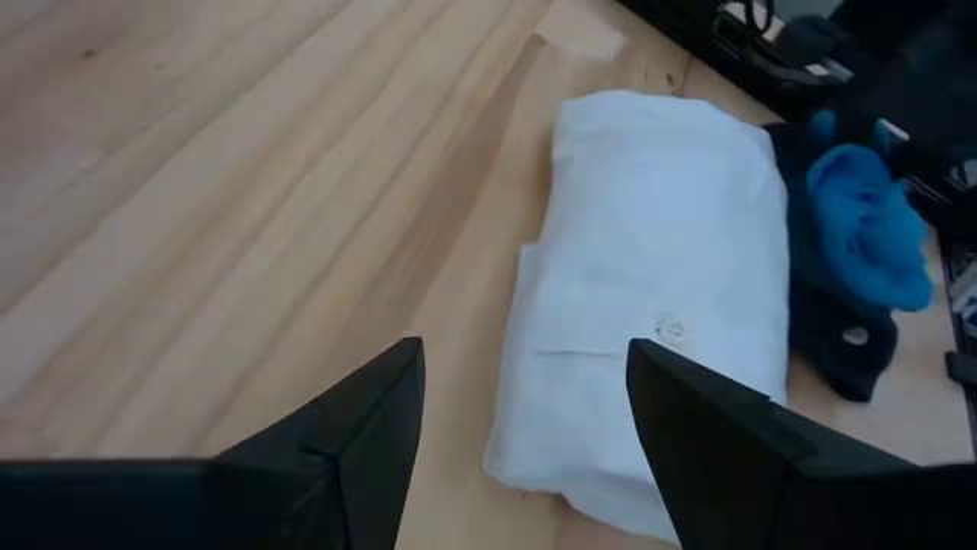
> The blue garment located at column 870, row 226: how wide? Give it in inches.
2.6 in
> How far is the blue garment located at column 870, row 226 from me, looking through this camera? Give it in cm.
31.6 cm
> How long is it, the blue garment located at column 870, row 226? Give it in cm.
11.1 cm
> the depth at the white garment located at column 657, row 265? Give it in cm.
22.8 cm
